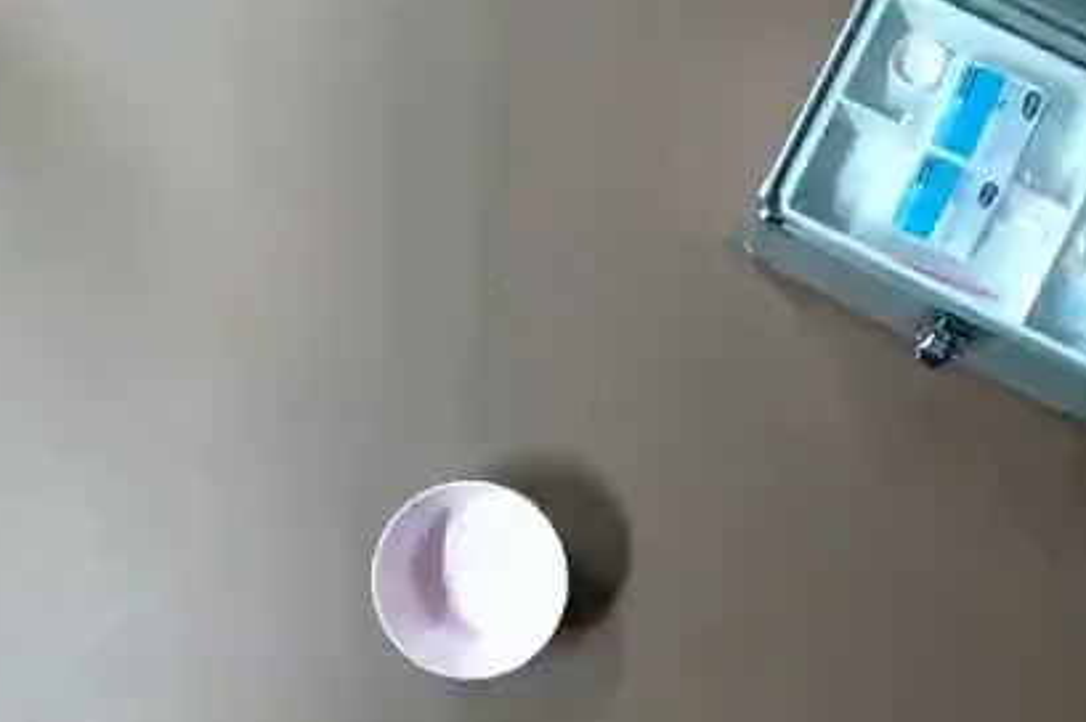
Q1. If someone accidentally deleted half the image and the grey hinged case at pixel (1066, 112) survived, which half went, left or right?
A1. left

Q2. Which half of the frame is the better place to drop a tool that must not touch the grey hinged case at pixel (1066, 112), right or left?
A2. left

